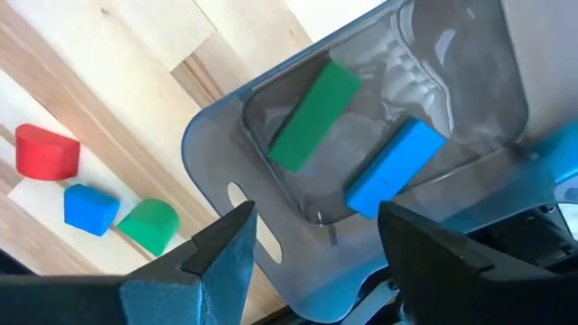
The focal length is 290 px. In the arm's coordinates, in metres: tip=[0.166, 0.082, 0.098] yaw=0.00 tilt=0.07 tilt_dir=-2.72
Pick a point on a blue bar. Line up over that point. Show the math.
Blue bar: at (393, 167)
Spot straight below the gripper: (317, 140)
Error right in the image ≈ 0.052 m
Error up in the image ≈ -0.018 m
Image right, in the arm's axes = (cos(yaw), sin(yaw)) = (cos(0.00), sin(0.00)) = (1.000, 0.000)
Image up, in the arm's axes = (-sin(yaw), cos(yaw)) = (0.000, 1.000)
Move = error right × image right + error up × image up = 0.052 × (1.000, 0.000) + (-0.018) × (0.000, 1.000) = (0.052, -0.018) m
Goal = tip + move = (0.166, 0.082) + (0.052, -0.018) = (0.218, 0.064) m
Length of the move = √(0.052² + (-0.018)²) = 0.055 m
Lined up to begin with (within 0.02 m)? 0.055 ≥ 0.02, so no
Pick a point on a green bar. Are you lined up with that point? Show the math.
Green bar: at (311, 114)
Spot straight below the gripper: (317, 140)
Error right in the image ≈ -0.005 m
Error up in the image ≈ 0.018 m
Image right, in the arm's axes = (cos(yaw), sin(yaw)) = (cos(0.00), sin(0.00)) = (1.000, 0.000)
Image up, in the arm's axes = (-sin(yaw), cos(yaw)) = (0.000, 1.000)
Move = error right × image right + error up × image up = -0.005 × (1.000, 0.000) + 0.018 × (0.000, 1.000) = (-0.005, 0.018) m
Goal = tip + move = (0.166, 0.082) + (-0.005, 0.018) = (0.161, 0.100) m
Length of the move = √((-0.005)² + 0.018²) = 0.019 m
Lined up (within 0.02 m)? 0.019 < 0.02, so yes
